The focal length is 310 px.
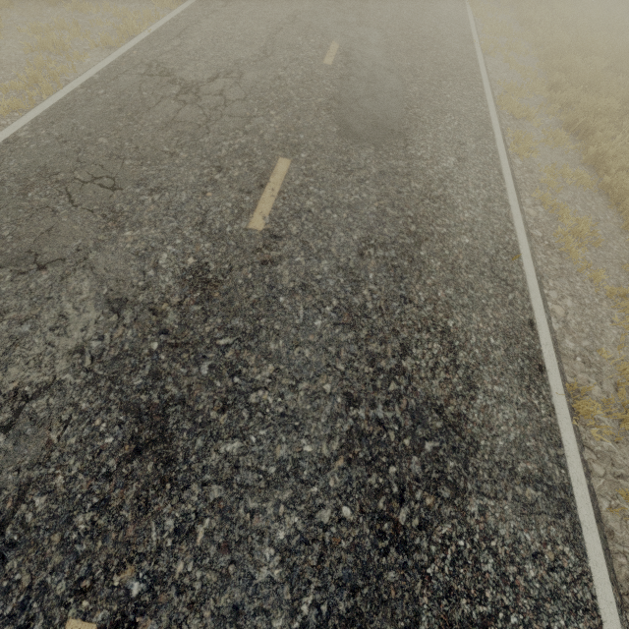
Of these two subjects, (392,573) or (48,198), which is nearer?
(392,573)

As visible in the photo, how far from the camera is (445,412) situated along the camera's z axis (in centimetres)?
296

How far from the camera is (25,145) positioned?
161 inches

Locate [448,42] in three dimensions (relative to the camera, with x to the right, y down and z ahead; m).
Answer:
(3.57, -7.22, 8.36)

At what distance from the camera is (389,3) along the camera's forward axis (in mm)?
9211

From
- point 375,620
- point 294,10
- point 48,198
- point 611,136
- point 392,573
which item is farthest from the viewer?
point 294,10

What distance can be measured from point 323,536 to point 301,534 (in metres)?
0.17

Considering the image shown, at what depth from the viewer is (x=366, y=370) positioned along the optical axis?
3031 mm

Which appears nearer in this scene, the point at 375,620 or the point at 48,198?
the point at 375,620

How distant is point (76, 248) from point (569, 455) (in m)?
5.33

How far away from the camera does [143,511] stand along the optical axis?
2201mm

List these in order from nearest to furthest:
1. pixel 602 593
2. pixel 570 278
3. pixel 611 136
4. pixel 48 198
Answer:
pixel 602 593 → pixel 48 198 → pixel 570 278 → pixel 611 136

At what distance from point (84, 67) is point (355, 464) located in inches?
302

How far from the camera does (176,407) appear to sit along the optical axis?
8.48 ft

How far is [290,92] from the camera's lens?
220 inches

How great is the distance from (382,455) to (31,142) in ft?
18.7

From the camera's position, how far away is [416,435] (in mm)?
2793

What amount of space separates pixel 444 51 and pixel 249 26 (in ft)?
15.9

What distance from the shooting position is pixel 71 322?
2848 mm

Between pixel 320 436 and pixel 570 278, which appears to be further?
pixel 570 278

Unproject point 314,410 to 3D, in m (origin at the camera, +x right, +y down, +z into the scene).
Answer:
(0.00, 0.84, 2.75)

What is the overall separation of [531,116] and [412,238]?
5.73 metres

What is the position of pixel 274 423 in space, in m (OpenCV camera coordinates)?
(-0.33, 0.91, 2.64)
